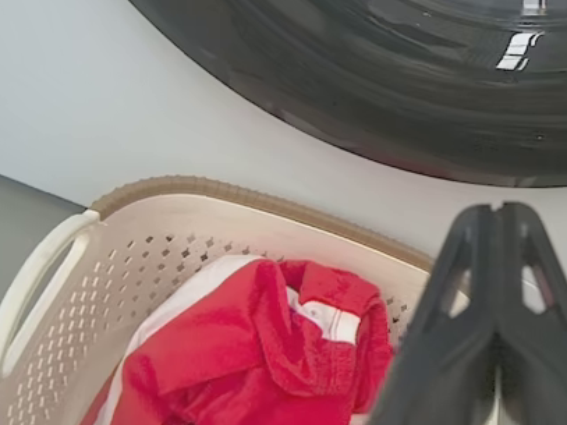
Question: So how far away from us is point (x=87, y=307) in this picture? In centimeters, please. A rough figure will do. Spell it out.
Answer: forty-eight centimetres

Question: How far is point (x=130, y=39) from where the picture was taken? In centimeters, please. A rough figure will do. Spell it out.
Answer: forty-five centimetres

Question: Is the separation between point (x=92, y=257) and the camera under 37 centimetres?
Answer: nope

